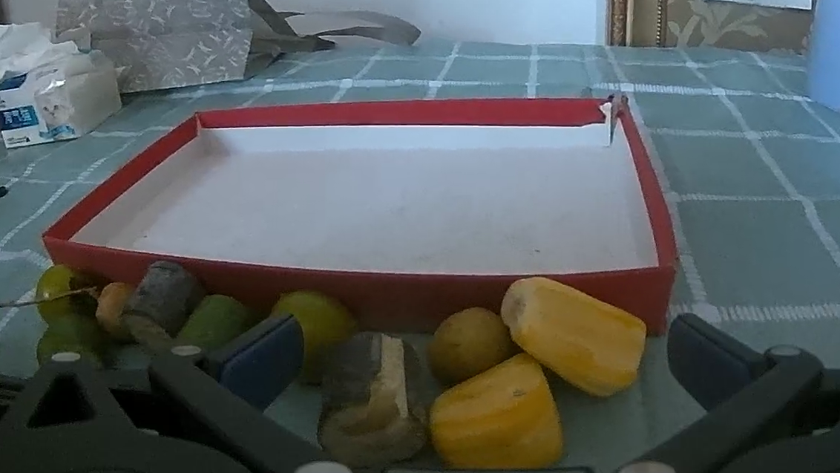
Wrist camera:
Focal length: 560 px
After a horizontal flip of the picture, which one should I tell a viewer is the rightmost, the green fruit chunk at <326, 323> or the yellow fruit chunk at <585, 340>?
the green fruit chunk
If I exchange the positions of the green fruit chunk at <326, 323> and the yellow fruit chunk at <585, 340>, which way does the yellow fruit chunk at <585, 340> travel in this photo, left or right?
left
